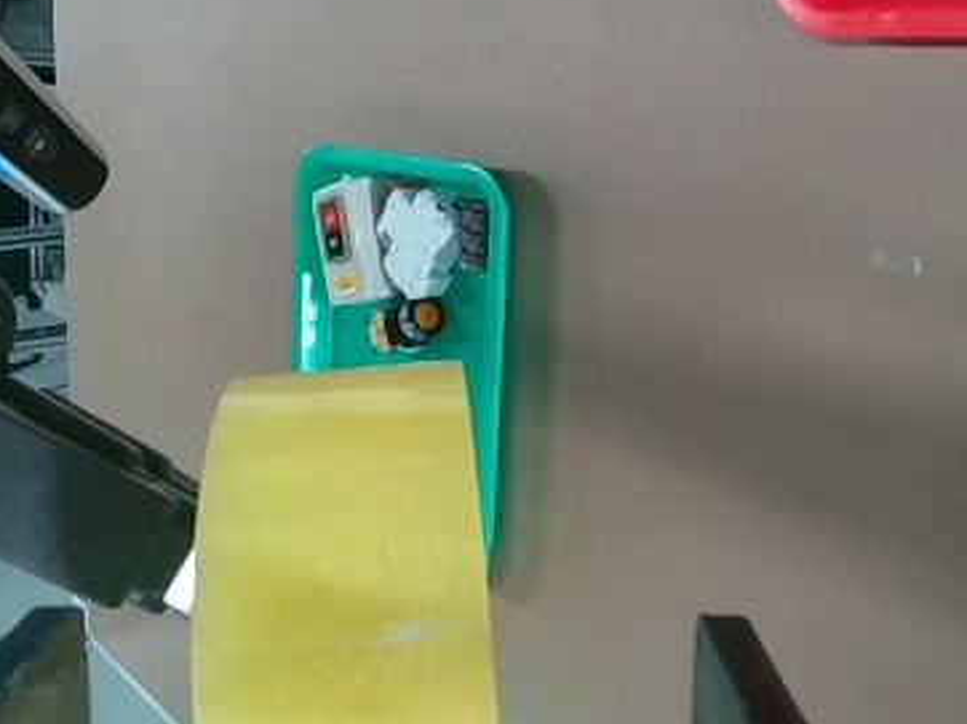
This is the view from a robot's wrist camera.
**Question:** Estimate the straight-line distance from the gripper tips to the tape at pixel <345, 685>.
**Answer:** 1.1 cm

